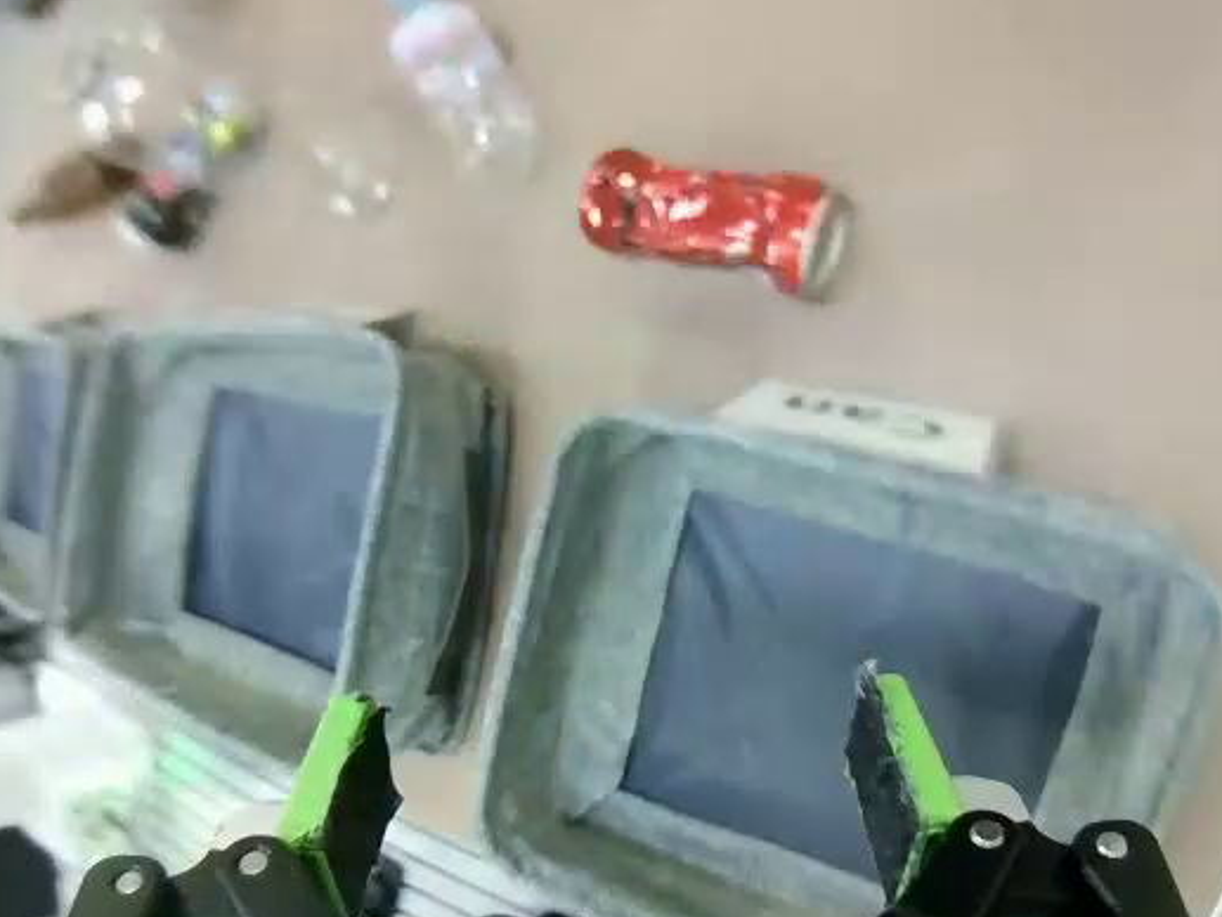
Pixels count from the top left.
**The red can — real length? Use a full sentence.**
Measured along its longest side, the red can is about 12.7 centimetres.

**depth of the red can
Use a full sentence.**
The depth of the red can is 37.0 centimetres.

**Please give distance of the red can at (712, 213) from the Can basket at (549, 660). Use a full sentence.**
The actual distance between the red can and the Can basket is close to 22.3 centimetres.

